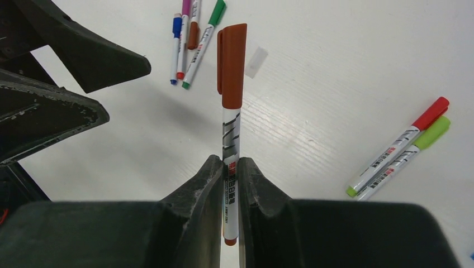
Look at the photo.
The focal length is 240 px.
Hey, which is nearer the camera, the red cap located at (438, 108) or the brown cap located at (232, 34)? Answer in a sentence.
Comparing how far the red cap located at (438, 108) and the brown cap located at (232, 34) are from the camera, the nearer is the brown cap.

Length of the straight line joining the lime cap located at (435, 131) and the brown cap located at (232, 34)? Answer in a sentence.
In the real scene, the lime cap located at (435, 131) and the brown cap located at (232, 34) are separated by 9.9 inches, point to point.

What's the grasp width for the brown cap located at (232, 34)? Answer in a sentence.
The real-world width of the brown cap located at (232, 34) is close to 0.5 inches.

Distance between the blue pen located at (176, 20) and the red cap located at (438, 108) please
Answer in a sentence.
A string stretched from the blue pen located at (176, 20) to the red cap located at (438, 108) would measure 13.8 inches.

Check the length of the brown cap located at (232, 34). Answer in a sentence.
The longest measurement of the brown cap located at (232, 34) is around 1.6 inches.

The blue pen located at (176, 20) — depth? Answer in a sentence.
In this image, the depth of the blue pen located at (176, 20) is roughly 14.2 inches.

